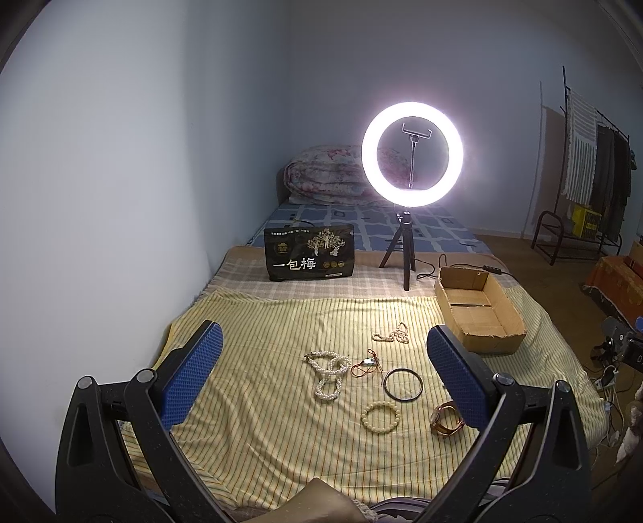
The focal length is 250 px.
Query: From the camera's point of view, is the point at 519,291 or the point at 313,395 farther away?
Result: The point at 519,291
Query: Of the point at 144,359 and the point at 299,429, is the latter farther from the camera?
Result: No
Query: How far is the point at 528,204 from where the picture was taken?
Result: About 1678 mm
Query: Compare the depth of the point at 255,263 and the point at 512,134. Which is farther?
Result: The point at 512,134
